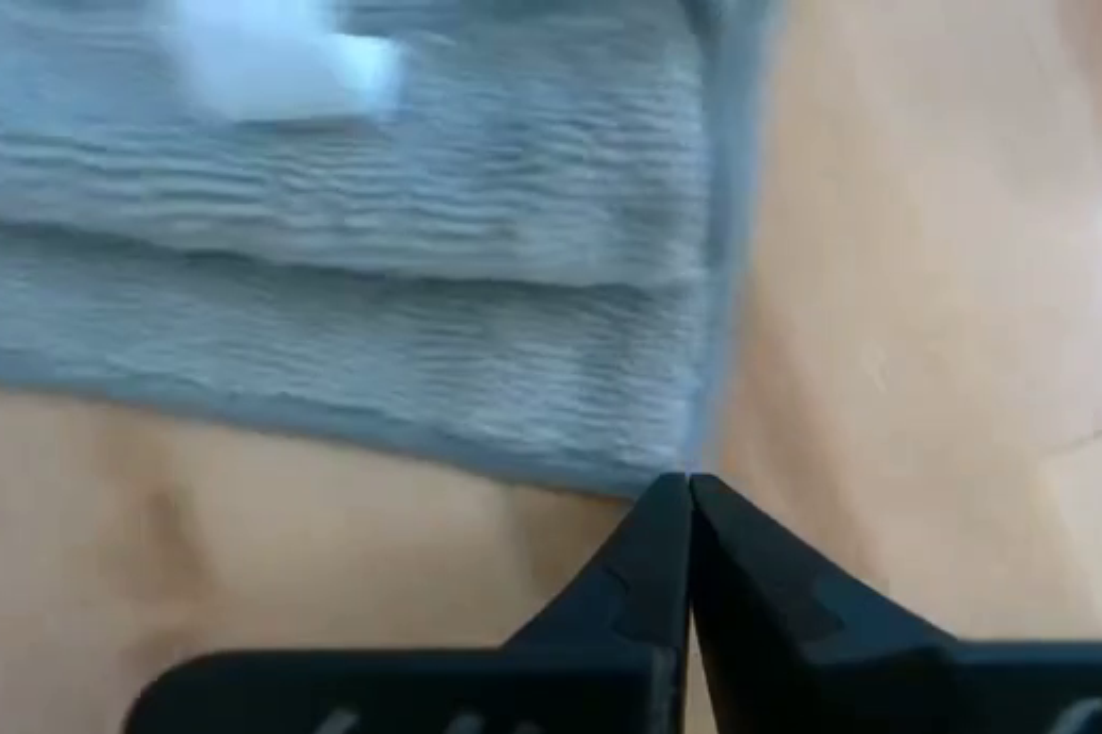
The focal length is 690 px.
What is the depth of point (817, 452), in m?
0.118
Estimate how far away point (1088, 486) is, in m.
0.123
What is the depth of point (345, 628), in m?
0.106
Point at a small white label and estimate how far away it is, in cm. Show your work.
Position in the image: (275, 69)
Opposite edges: (171, 61), (401, 61)
Size in pixels = 401 - 171 = 230 px
Actual size ≈ 3.5 cm
Depth = focal length * actual size / size in pixels = 690 * 3.5 / 230 = 10.5 cm
